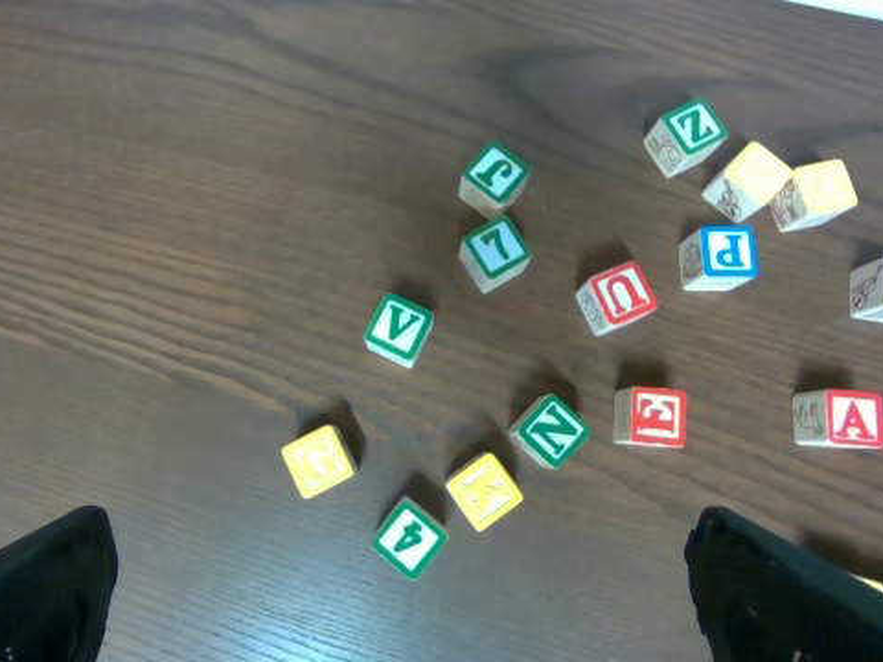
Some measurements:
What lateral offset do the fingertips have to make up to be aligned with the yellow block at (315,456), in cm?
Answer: Lining my fingers up with the yellow block at (315,456) takes a sideways move of 4.3 cm to the left.
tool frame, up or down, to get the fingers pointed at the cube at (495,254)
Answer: In the end effector's frame, the vertical direction toward the cube at (495,254) is down.
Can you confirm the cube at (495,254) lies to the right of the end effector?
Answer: yes
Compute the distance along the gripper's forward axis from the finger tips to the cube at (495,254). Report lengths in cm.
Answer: Only counting the approach direction, the cube at (495,254) is forward of the fingertip plane by 25.3 cm.
